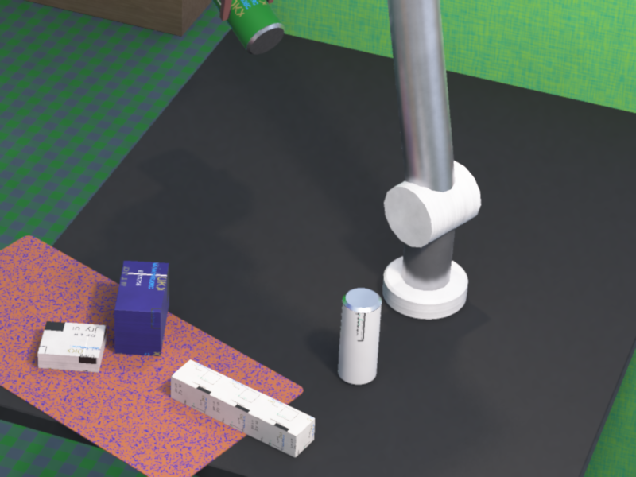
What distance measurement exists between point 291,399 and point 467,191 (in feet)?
1.27

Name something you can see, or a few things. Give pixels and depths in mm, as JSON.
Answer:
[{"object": "box", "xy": [242, 408], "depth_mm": 2834}]

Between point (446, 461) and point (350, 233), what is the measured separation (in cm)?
52.5

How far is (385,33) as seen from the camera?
3.64 metres

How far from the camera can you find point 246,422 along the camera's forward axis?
2839 mm

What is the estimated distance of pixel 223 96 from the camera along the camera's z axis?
353.8cm

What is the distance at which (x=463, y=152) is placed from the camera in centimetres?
343.2

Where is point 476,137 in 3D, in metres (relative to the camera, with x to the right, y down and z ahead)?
(0.257, -0.165, 3.470)

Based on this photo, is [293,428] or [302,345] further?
[302,345]

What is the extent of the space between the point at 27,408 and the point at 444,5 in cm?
110.5

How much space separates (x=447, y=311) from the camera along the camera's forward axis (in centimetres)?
306.9

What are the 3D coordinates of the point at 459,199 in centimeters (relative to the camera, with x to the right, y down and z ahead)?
(19.8, -5.4, 299.3)

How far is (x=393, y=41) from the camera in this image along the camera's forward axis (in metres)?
2.90

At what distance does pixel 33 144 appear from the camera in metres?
5.05

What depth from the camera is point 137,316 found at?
9.631 ft

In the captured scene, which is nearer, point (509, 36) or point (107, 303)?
point (107, 303)

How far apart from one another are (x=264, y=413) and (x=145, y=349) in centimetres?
23.4

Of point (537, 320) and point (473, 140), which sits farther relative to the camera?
point (473, 140)
